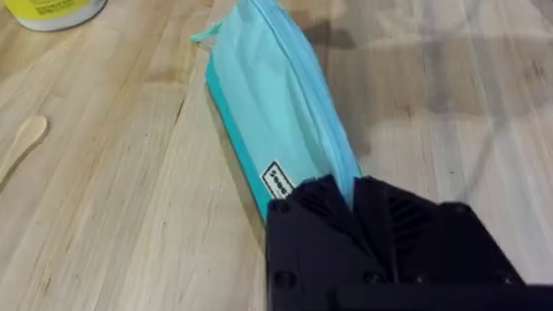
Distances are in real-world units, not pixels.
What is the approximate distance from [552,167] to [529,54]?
0.134 metres

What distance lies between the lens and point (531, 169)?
30.1cm

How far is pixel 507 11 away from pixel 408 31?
0.117m

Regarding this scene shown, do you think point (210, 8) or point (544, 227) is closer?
point (544, 227)

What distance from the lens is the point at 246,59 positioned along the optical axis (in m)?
0.246

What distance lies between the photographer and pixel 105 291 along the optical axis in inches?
9.81

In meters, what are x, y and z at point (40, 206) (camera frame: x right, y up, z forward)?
(-0.192, -0.041, 0.283)

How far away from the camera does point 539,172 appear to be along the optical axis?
0.984 feet

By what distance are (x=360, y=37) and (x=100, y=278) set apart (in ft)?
1.085

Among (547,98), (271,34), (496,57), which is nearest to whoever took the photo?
(271,34)

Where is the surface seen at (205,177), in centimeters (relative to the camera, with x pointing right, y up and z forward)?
(-6.0, -1.9, 29.7)

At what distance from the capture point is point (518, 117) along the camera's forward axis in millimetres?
329

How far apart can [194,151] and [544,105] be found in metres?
0.319

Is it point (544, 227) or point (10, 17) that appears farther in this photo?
point (10, 17)

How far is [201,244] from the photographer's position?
0.267 metres

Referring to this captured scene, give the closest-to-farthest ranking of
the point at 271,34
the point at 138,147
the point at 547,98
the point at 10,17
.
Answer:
the point at 271,34 < the point at 138,147 < the point at 547,98 < the point at 10,17

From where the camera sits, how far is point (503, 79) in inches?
13.91

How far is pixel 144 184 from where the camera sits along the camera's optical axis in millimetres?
293

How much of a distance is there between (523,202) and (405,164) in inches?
3.55

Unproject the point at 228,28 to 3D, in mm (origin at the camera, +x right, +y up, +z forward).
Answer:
(-37, 97, 273)

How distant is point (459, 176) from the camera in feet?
0.977

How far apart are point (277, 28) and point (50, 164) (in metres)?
0.229

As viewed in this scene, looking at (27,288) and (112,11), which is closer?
(27,288)
